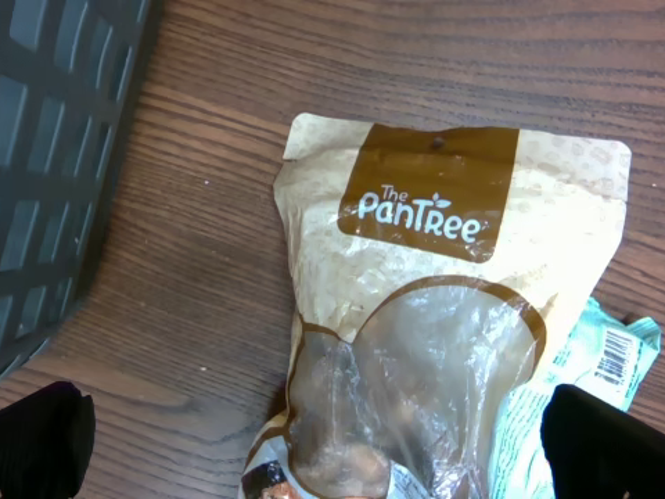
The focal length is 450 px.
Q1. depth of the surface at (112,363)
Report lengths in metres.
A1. Roughly 0.254 metres from the viewpoint.

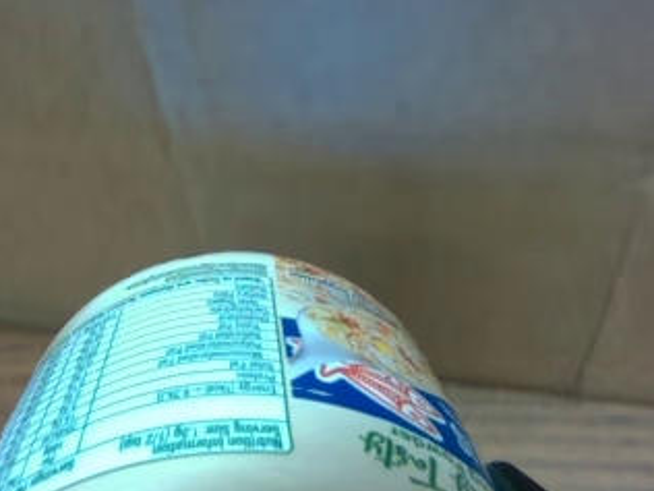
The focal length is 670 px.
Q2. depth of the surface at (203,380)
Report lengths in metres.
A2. Roughly 0.074 metres from the viewpoint.

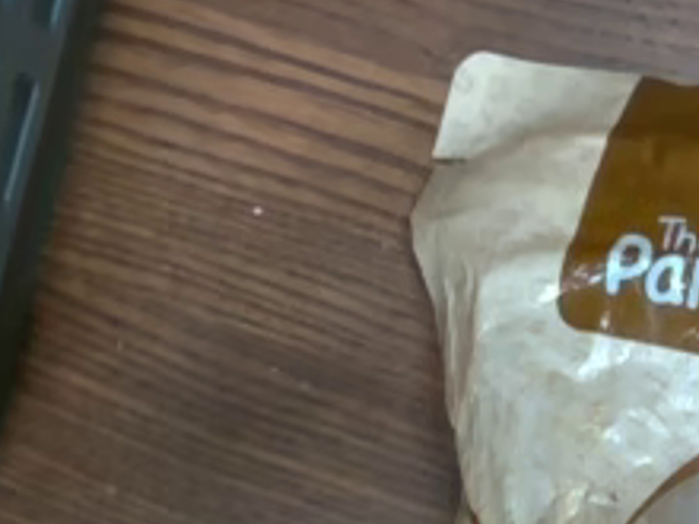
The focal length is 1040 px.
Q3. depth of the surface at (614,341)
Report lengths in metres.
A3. Roughly 0.201 metres from the viewpoint.

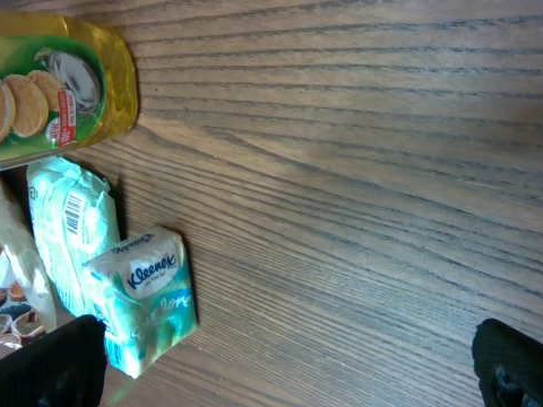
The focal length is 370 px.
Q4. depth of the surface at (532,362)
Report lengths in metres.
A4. Roughly 0.069 metres from the viewpoint.

